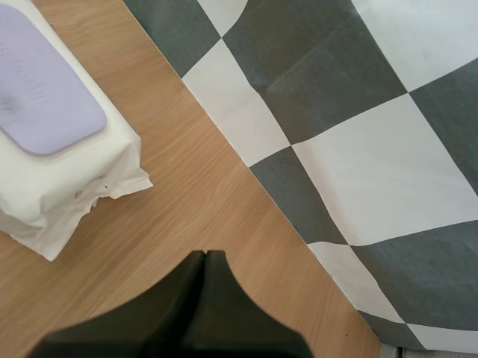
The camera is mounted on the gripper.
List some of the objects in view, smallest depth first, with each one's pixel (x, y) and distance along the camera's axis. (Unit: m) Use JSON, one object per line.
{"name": "white wet wipes pack", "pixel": [65, 147], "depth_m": 0.205}
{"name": "checkered paper sheet", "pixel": [358, 118], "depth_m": 0.279}

